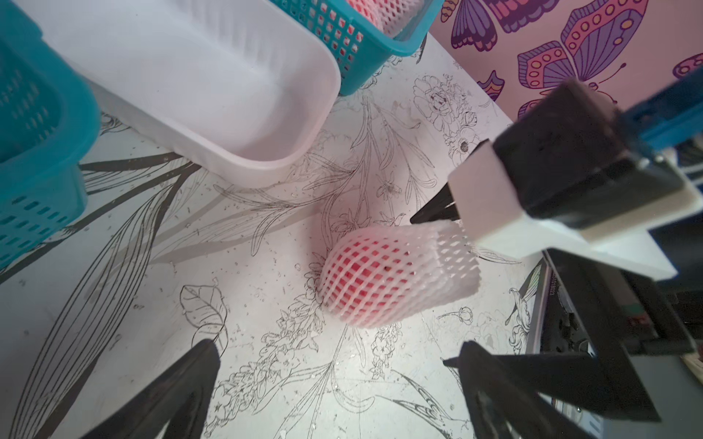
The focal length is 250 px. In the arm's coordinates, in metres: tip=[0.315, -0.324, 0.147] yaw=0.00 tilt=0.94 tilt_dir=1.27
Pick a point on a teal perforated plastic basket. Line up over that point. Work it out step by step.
Teal perforated plastic basket: pixel (49, 113)
Where the gripper would land: (281, 341)
Error right in the picture: about -0.139 m
Error up in the picture: about 0.101 m
Picture right, in the arm's axes = (cos(yaw), sin(yaw)) = (cos(0.00), sin(0.00)) = (1.000, 0.000)
Picture up, in the arm's axes = (-sin(yaw), cos(yaw)) = (0.000, 1.000)
Move = error right * picture right + error up * picture up = -0.139 * (1.000, 0.000) + 0.101 * (0.000, 1.000) = (-0.139, 0.101) m
Target = tip + move = (0.315, -0.324) + (-0.139, 0.101) = (0.176, -0.223) m
Distance to move = sqrt((-0.139)^2 + 0.101^2) = 0.172 m
Lined up to begin with (within 0.02 m)? 0.172 >= 0.02, so no
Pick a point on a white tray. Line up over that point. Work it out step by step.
White tray: pixel (223, 78)
Where the gripper would land: (281, 341)
Error right in the picture: about -0.086 m
Error up in the picture: about 0.244 m
Picture right, in the arm's axes = (cos(yaw), sin(yaw)) = (cos(0.00), sin(0.00)) = (1.000, 0.000)
Picture up, in the arm's axes = (-sin(yaw), cos(yaw)) = (0.000, 1.000)
Move = error right * picture right + error up * picture up = -0.086 * (1.000, 0.000) + 0.244 * (0.000, 1.000) = (-0.086, 0.244) m
Target = tip + move = (0.315, -0.324) + (-0.086, 0.244) = (0.229, -0.080) m
Distance to move = sqrt((-0.086)^2 + 0.244^2) = 0.259 m
Lined up to begin with (within 0.02 m)? 0.259 >= 0.02, so no
